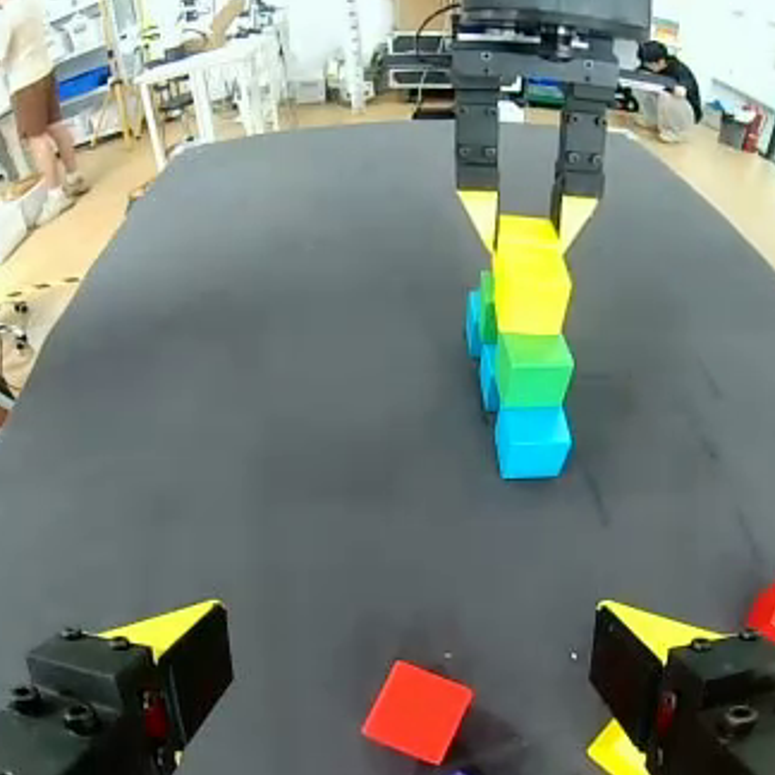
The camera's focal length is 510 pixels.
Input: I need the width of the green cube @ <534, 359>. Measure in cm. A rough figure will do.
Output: 3
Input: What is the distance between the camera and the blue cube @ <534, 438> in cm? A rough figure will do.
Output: 24
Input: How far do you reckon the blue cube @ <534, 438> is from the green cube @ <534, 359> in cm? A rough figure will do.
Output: 4
